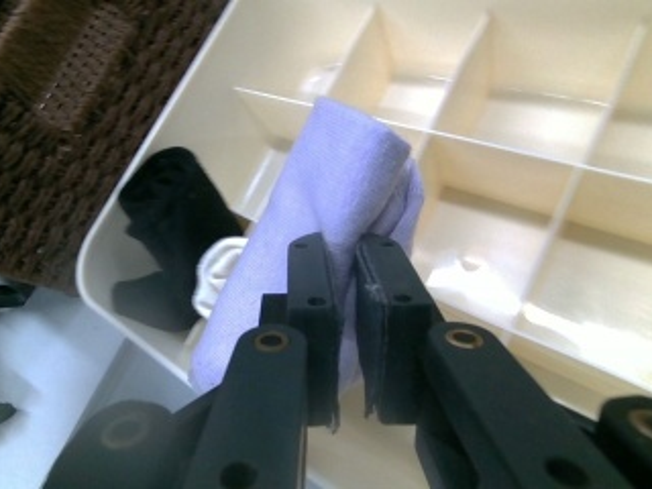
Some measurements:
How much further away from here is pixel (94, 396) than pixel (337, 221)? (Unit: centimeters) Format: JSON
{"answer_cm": 16.3}
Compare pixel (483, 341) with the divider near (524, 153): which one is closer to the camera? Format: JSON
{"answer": "pixel (483, 341)"}
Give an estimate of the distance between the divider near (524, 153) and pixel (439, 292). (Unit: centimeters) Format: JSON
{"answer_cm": 7.2}
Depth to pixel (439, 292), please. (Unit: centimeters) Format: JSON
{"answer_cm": 20.6}
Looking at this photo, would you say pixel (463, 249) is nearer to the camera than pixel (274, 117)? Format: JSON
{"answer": true}
